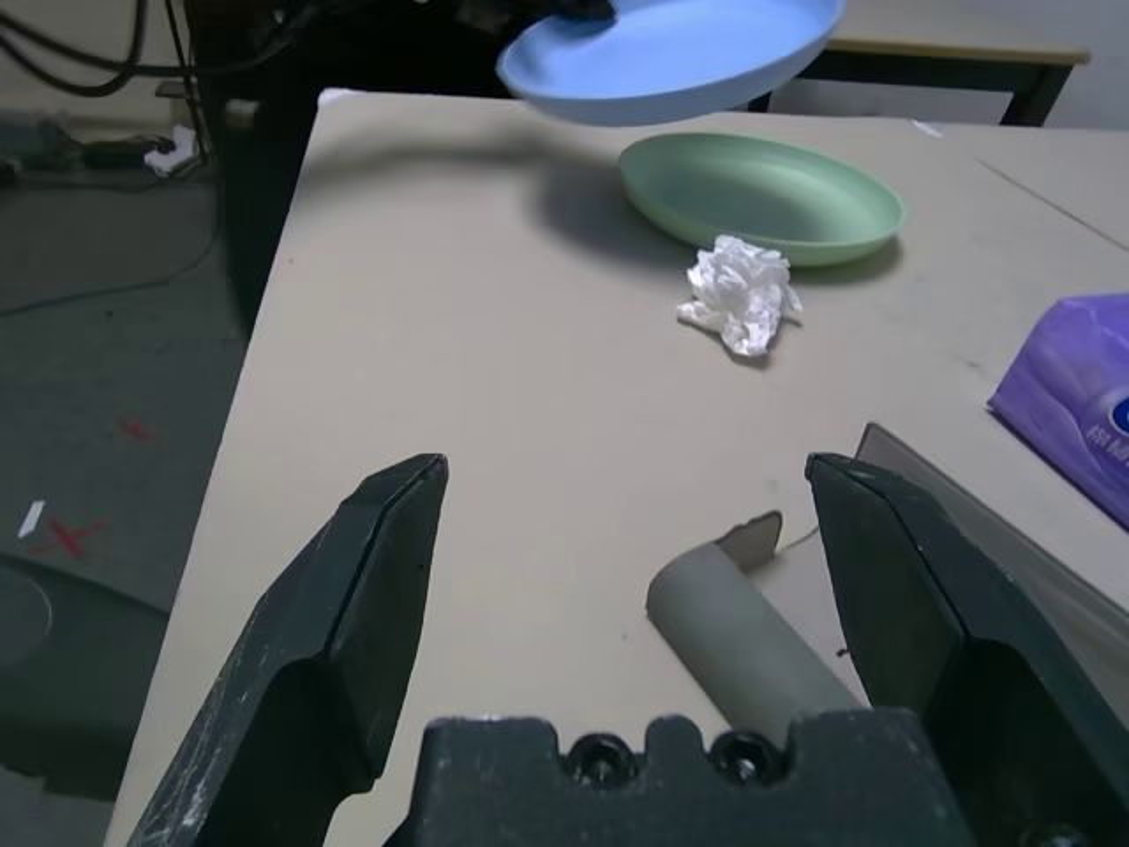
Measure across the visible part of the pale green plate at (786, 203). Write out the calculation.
True span ≈ 17.9 cm
Edge pixels: (621, 171), (898, 226)
Span in the image = √((898 - 621)² + (226 - 171)²) = 282 px
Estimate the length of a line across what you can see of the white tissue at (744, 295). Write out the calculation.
True span ≈ 4.8 cm
Edge pixels: (696, 265), (780, 318)
Span in the image = √((780 - 696)² + (318 - 265)²) = 99 px
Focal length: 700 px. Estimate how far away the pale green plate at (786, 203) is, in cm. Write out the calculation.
Depth = focal length · true span / span in the image = 700 · 17.9 / 282 = 44.4 cm
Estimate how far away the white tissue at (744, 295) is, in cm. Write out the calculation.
Depth = focal length · true span / span in the image = 700 · 4.8 / 99 = 33.9 cm
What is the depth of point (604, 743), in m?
0.060
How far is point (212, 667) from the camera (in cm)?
18.9
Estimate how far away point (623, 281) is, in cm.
38.5
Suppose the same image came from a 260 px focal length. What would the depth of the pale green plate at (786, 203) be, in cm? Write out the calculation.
Depth = focal length · true span / span in the image = 260 · 17.9 / 282 = 16.5 cm
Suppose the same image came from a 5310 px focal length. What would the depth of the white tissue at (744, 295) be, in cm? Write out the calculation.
Depth = focal length · true span / span in the image = 5310 · 4.8 / 99 = 257.5 cm
